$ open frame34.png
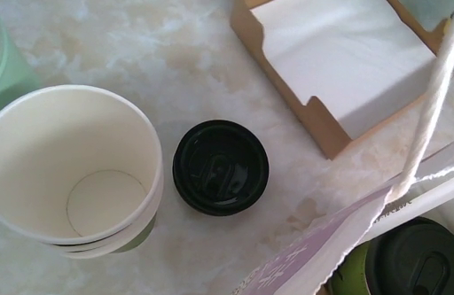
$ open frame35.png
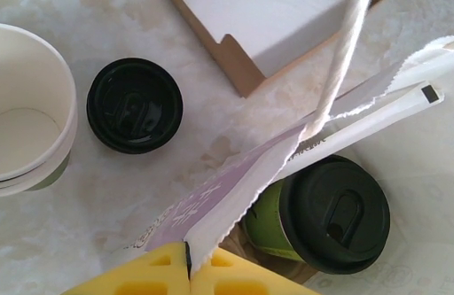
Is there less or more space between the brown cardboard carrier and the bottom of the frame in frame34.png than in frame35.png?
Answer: less
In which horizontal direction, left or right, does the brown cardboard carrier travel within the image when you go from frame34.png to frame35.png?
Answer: left
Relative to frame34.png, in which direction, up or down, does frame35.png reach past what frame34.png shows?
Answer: down
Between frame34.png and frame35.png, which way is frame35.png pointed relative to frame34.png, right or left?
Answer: right
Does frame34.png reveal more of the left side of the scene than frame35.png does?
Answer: yes
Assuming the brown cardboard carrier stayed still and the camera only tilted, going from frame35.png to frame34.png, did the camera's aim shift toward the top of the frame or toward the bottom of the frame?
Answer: toward the top of the frame
